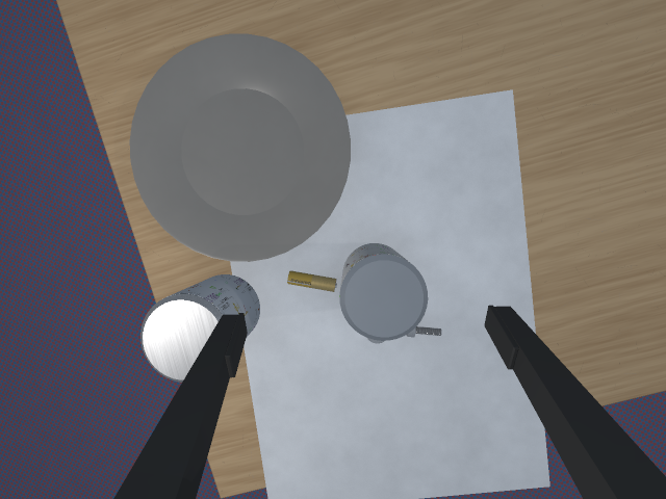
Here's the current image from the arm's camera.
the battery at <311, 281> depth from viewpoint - 39.1 centimetres
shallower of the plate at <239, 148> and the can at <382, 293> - the can
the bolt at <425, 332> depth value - 39.3 centimetres
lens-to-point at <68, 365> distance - 143.5 centimetres
